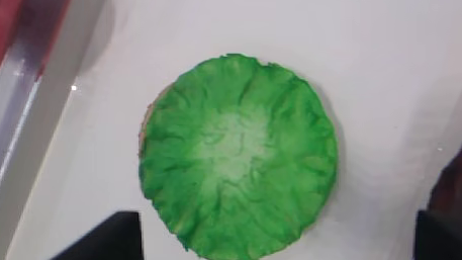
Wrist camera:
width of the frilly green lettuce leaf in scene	119 mm
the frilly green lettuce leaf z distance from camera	293 mm
